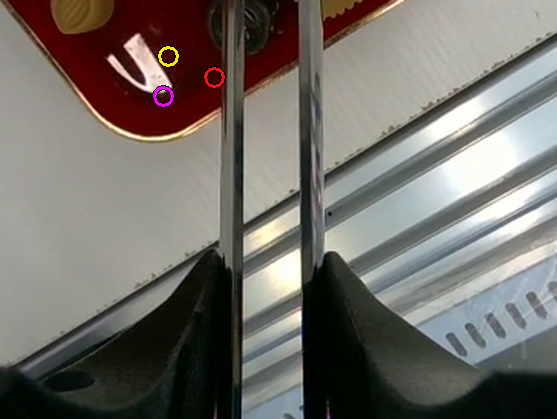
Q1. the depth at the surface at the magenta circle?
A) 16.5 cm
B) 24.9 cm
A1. B)

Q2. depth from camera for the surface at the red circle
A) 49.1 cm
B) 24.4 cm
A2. B)

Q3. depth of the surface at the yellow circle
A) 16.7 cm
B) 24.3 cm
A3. B)

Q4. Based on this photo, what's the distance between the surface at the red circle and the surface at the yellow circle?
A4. 2.0 cm

